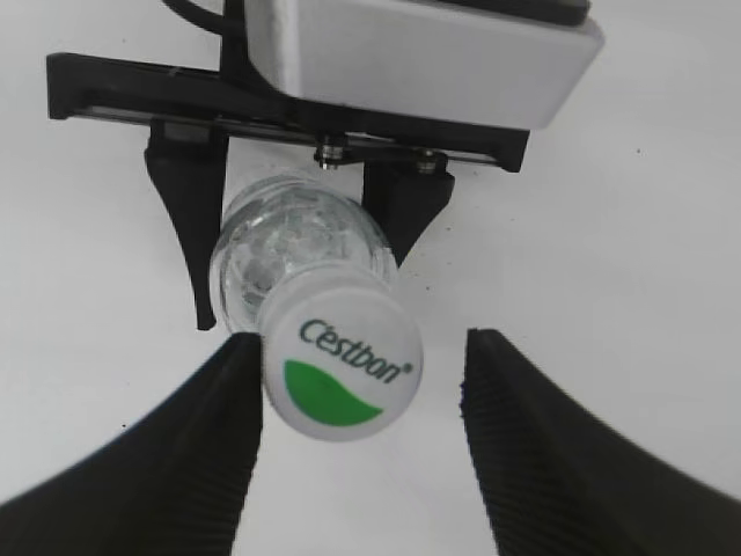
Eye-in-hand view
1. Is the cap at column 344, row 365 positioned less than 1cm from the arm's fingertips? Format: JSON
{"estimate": false}
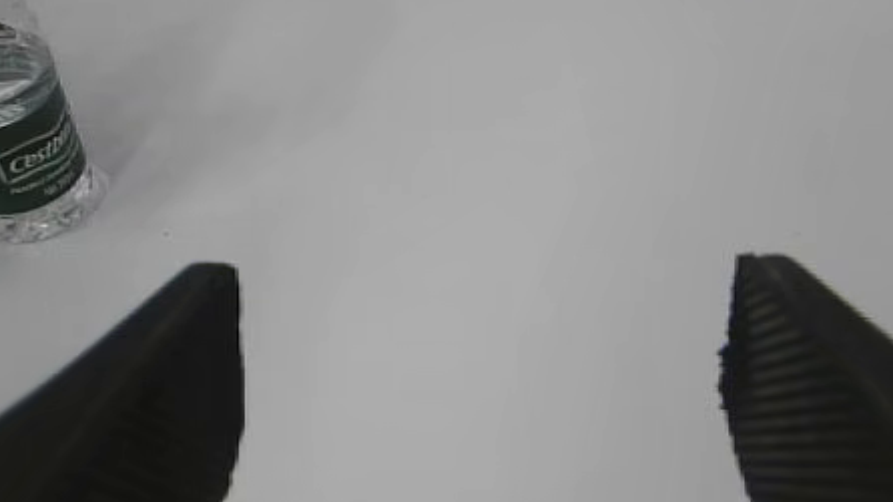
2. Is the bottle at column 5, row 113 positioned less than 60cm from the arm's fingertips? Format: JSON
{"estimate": true}
